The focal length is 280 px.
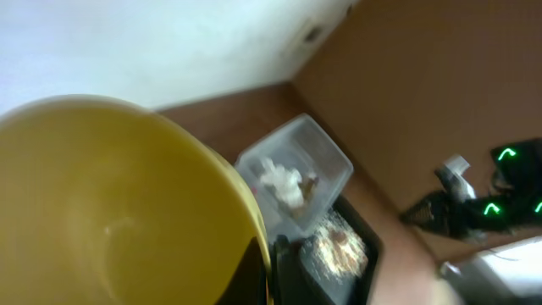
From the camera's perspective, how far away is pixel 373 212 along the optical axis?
0.840 metres

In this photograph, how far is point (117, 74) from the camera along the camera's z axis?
418 mm

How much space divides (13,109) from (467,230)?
0.672 m

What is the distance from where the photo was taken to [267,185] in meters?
0.610

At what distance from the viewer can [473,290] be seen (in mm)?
1940

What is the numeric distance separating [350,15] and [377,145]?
0.427 metres

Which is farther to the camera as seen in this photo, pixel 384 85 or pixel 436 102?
pixel 384 85

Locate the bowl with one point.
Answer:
(111, 203)

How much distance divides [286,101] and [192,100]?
1.232 feet

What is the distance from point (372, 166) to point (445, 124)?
261 mm

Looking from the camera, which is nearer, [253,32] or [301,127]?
[253,32]

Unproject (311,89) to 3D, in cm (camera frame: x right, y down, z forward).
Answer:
(14.6, -23.3, 101.0)

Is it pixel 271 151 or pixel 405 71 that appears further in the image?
pixel 405 71

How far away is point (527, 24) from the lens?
64.8 cm

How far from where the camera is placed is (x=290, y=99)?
95.7cm

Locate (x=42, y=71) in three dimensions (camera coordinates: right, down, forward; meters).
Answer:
(-0.279, -0.099, 0.332)

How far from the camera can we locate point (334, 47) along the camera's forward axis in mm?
918

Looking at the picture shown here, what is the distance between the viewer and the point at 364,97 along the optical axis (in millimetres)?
906
